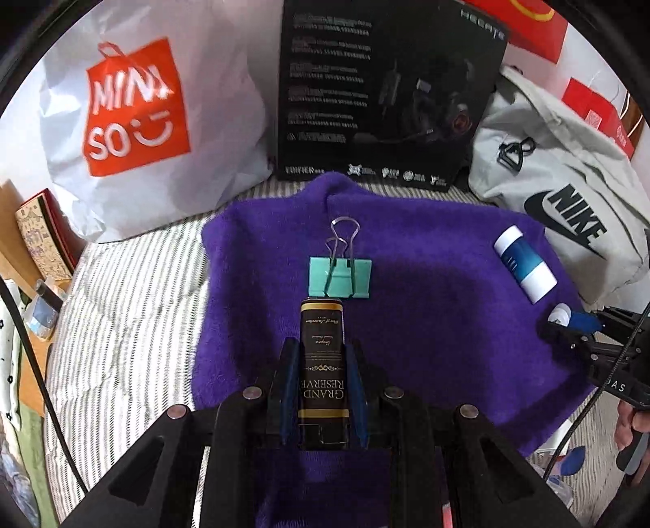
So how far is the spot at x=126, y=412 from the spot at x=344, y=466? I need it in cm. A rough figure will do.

around 15 cm

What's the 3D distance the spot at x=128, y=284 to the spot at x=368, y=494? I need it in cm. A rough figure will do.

around 23 cm

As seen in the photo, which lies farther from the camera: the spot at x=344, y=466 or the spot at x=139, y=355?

the spot at x=139, y=355

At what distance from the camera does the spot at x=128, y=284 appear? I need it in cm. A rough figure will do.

around 17 cm

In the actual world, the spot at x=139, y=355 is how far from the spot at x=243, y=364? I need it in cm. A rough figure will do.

around 9 cm

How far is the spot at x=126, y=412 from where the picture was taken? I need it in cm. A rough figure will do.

around 11 cm

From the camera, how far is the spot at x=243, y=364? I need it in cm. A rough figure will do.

around 12 cm

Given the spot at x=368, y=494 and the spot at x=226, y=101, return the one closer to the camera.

the spot at x=368, y=494

